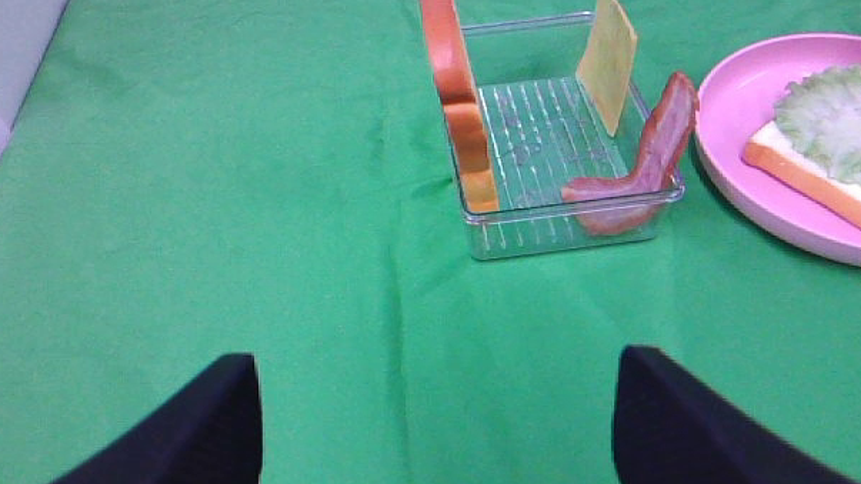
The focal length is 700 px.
the green cloth seen at column 223, row 180 depth: 50.2 cm.
the green cloth seen at column 223, row 180 offset from gripper (L/R): Left: 14.4 cm.
